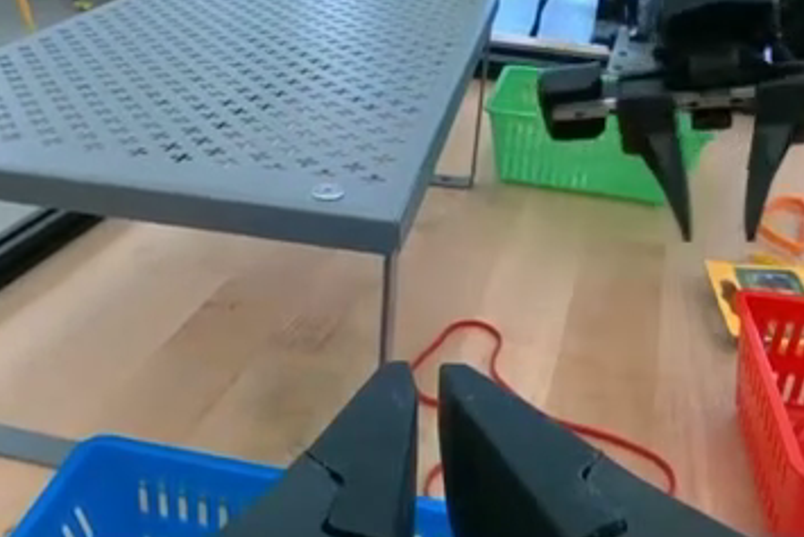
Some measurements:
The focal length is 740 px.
The arm brings its fingertips to the blue basket at (137, 497) by translating the gripper 0.083 m to the left, 0.098 m down and 0.099 m forward.
The gap from the gripper tips to the green basket at (589, 168) is around 0.437 m.
